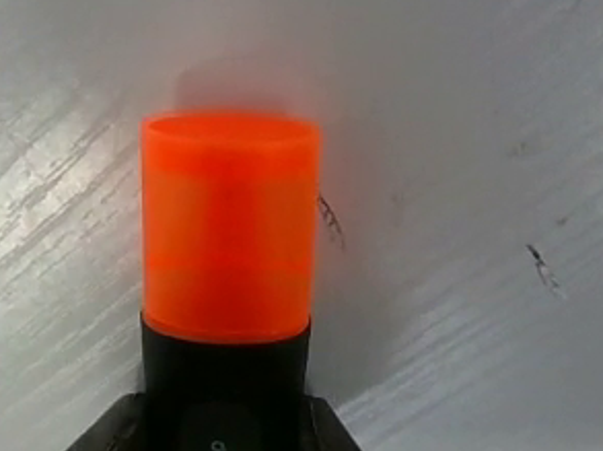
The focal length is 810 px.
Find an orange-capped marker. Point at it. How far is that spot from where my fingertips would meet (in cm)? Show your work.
Where the fingertips would meet: pixel (223, 417), depth ≈ 14.9 cm
Orange-capped marker: pixel (229, 176), depth ≈ 11.1 cm
Ahead = object depth - fingertip depth = 11.1 - 14.9 = -3.8 cm
Right of the fingertips ≈ 0.2 cm
Down from the fingertips ≈ -3.8 cm
Total distance = √(ahead² + right² + down²) = √((-3.8)² + 0.2² + (-3.8)²) = 5.4 cm
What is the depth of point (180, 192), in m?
0.11
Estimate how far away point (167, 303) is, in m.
0.12
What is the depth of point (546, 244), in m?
0.13
